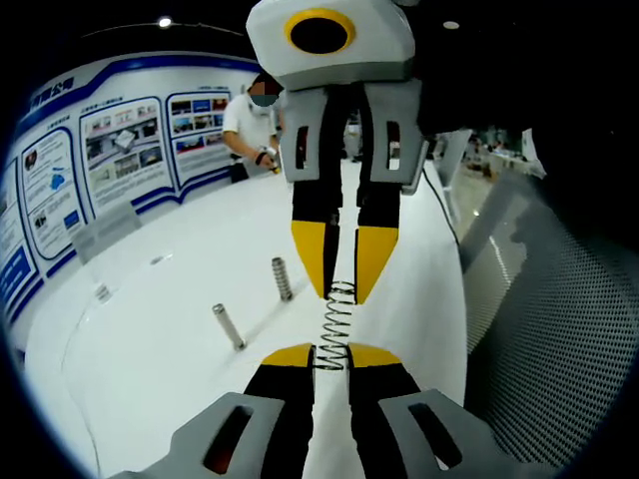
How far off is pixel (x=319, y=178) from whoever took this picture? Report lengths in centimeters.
10.7 centimeters

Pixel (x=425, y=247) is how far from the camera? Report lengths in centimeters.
33.2 centimeters

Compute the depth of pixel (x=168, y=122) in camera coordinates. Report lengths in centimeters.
147.8 centimeters

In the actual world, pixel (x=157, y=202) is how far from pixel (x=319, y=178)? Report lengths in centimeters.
234.7 centimeters

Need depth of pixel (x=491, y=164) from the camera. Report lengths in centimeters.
338.1 centimeters

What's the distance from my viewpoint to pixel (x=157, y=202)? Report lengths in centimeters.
164.4 centimeters

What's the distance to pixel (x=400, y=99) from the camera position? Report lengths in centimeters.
8.5 centimeters

